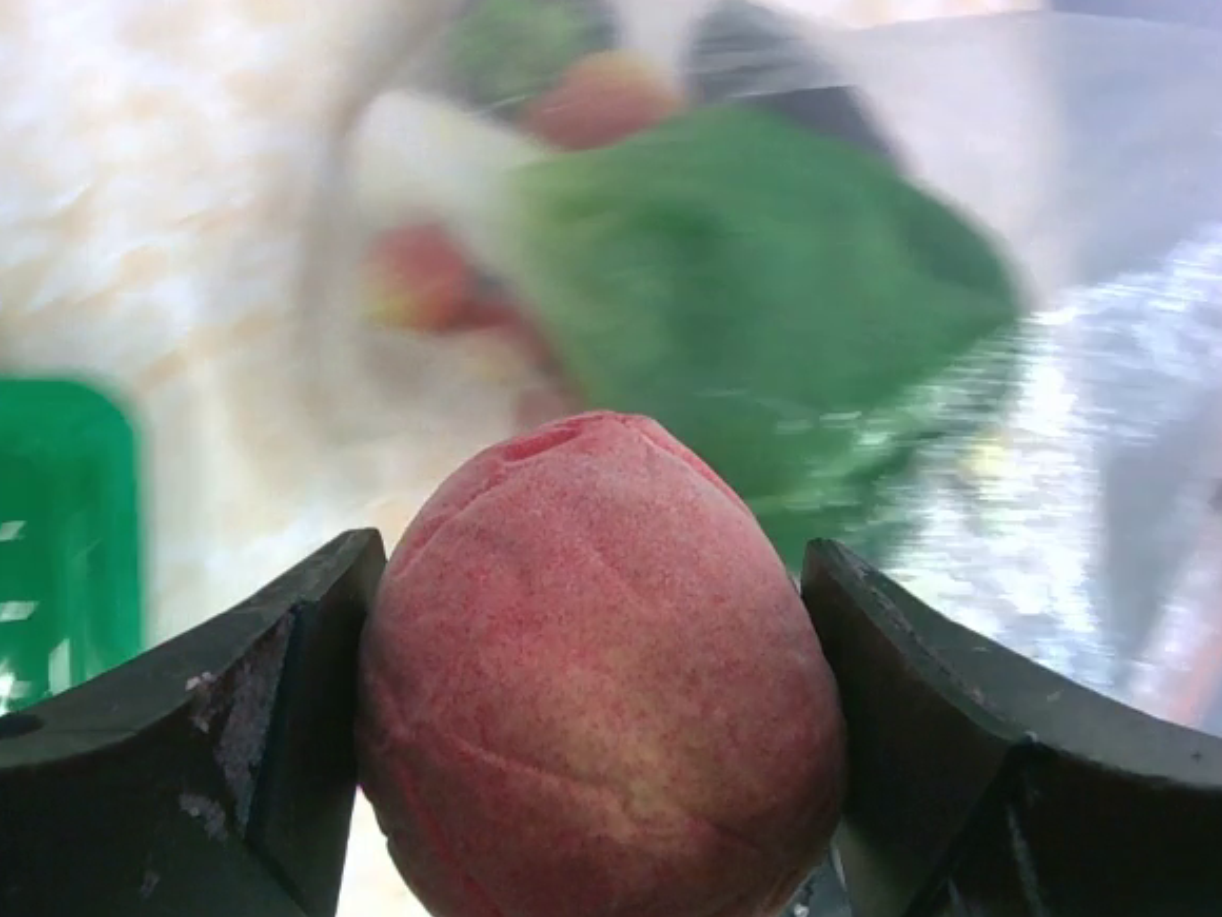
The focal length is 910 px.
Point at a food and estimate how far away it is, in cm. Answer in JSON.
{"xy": [603, 759], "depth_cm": 10.0}
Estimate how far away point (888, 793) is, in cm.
10.8
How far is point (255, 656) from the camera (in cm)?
9.5
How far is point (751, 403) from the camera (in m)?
0.246
